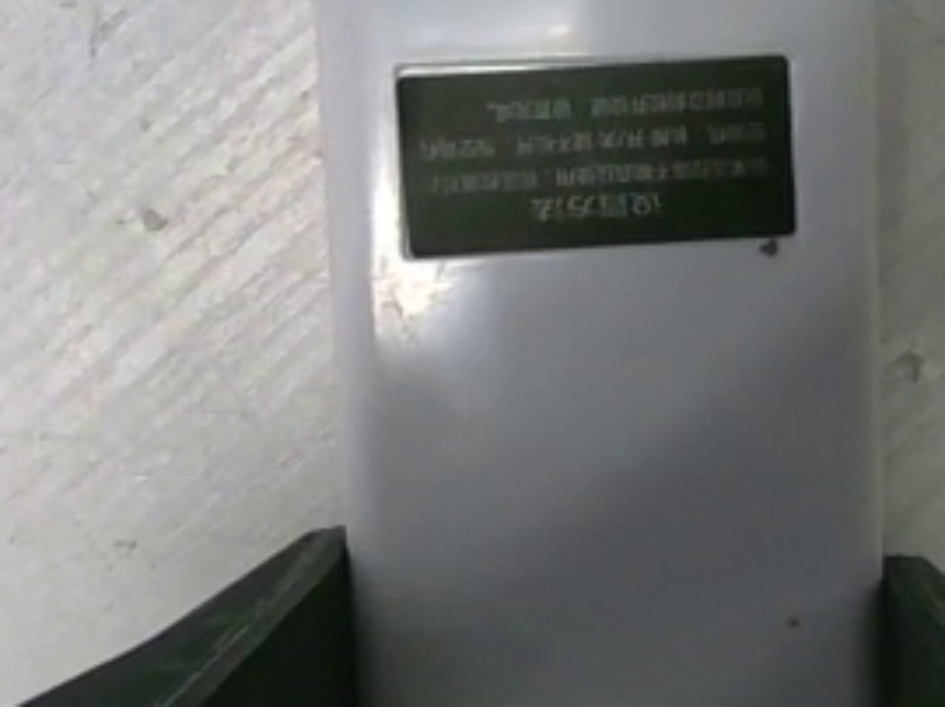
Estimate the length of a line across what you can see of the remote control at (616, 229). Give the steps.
Physical size ≈ 5.2 cm
Endpoints: (332, 232), (878, 227)
Apparent size = √((878 - 332)² + (232 - 227)²) = 546 px
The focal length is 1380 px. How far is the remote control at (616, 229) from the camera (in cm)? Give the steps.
Distance = focal length · physical size / apparent size = 1380 · 5.2 / 546 = 13.1 cm
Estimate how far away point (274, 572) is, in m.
0.135
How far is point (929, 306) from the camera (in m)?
0.153
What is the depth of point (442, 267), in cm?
13.0
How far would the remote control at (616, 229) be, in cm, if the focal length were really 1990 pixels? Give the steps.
Distance = focal length · physical size / apparent size = 1990 · 5.2 / 546 = 19.0 cm
